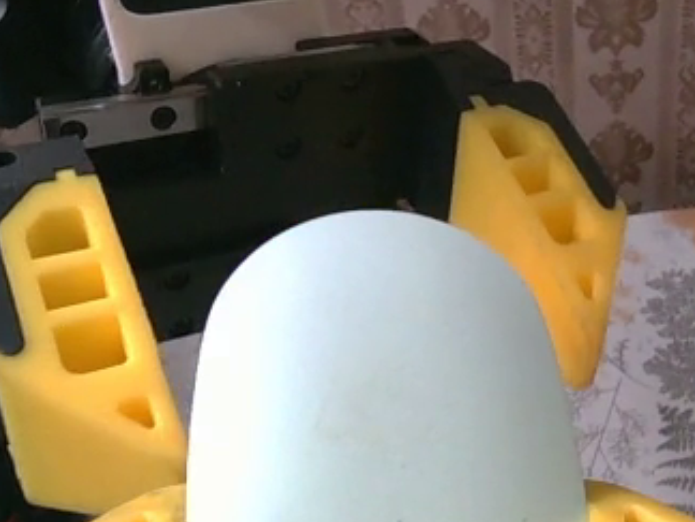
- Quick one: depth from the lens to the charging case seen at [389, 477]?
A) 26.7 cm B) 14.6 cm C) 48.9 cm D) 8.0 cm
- D
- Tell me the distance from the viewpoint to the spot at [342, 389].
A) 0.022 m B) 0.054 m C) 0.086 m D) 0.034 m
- C
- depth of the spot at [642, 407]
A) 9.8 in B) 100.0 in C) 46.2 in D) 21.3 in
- D
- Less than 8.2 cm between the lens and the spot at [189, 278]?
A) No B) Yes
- A
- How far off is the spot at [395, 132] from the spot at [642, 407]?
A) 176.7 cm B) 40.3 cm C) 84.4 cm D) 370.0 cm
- B
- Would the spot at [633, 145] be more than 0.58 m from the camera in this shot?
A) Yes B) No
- A
